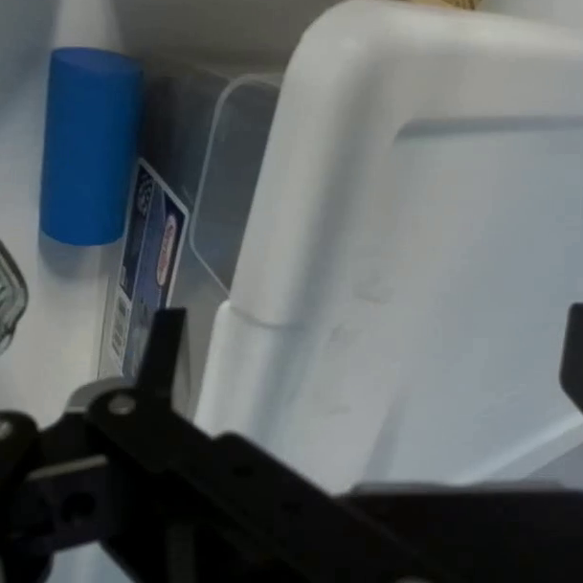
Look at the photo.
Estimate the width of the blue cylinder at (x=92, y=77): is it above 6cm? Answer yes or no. No.
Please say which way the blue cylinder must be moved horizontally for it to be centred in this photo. Right.
